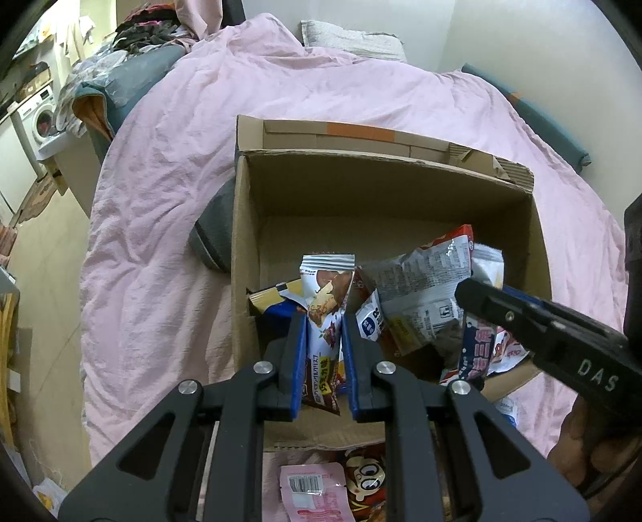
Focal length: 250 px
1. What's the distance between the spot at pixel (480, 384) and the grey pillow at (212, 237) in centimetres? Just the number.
26.9
